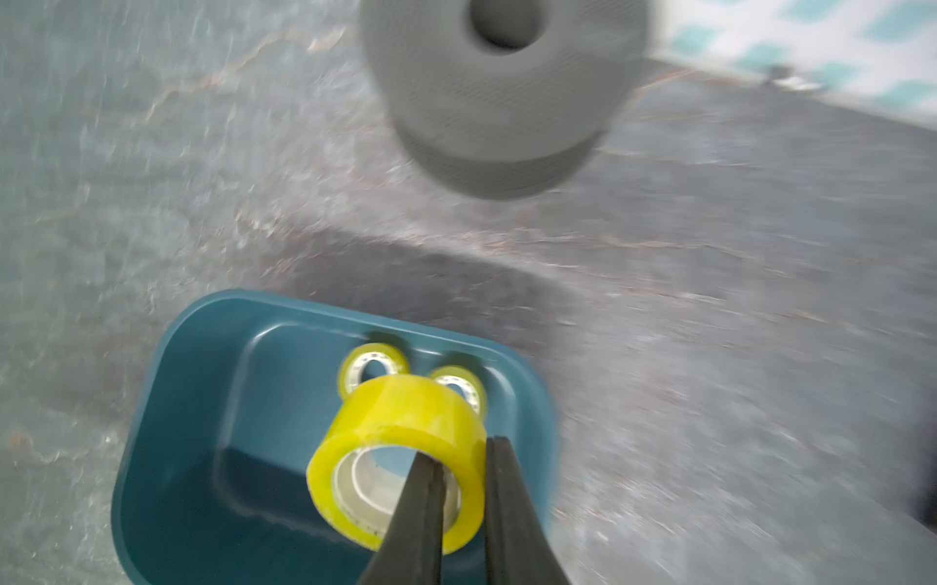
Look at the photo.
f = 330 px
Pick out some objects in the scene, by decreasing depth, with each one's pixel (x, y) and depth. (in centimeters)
teal plastic bin: [239, 394], 25.4 cm
gray cylindrical roll: [493, 98], 21.3 cm

